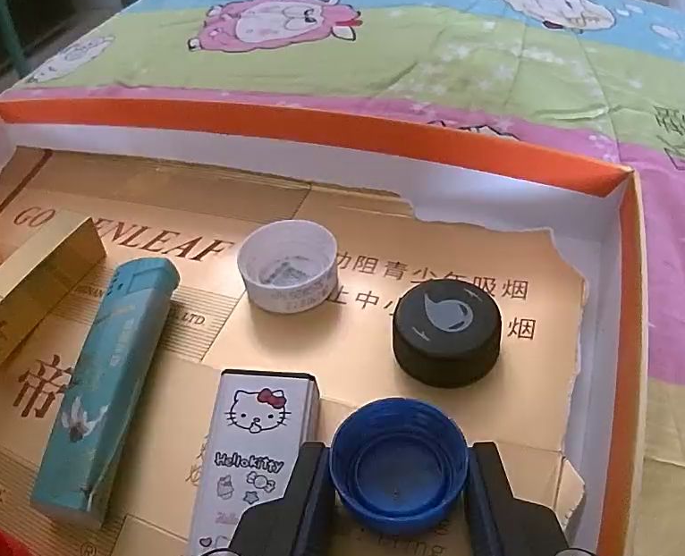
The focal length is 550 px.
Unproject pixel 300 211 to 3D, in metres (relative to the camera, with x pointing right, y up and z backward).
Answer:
(-0.015, 0.024, -0.198)

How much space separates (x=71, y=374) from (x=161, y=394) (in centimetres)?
3.4

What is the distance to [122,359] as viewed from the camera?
0.142 metres

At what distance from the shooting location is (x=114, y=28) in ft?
1.269

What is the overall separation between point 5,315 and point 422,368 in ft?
0.440

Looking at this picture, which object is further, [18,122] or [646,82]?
[646,82]

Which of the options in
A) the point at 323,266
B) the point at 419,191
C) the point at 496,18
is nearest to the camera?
the point at 323,266

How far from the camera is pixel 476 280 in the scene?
0.544 feet

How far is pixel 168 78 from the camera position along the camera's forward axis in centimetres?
29.7

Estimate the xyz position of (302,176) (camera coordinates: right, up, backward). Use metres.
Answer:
(-0.015, 0.038, -0.206)

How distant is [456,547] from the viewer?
11.4 cm

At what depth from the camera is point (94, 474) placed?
121mm

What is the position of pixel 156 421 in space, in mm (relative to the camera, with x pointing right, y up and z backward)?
(-52, -39, -143)

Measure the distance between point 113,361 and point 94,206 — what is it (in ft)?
0.329

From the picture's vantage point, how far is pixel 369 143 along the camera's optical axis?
0.186 m

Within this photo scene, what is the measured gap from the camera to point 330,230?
19.0 cm

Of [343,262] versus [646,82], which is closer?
[343,262]

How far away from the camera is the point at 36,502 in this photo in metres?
0.119

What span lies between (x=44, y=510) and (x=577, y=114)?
26.4 centimetres

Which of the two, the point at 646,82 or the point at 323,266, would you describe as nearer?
the point at 323,266

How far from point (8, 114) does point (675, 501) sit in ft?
1.066

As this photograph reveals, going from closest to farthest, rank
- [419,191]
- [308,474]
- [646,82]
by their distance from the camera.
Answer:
[308,474] < [419,191] < [646,82]

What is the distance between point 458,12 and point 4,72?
247.7 centimetres
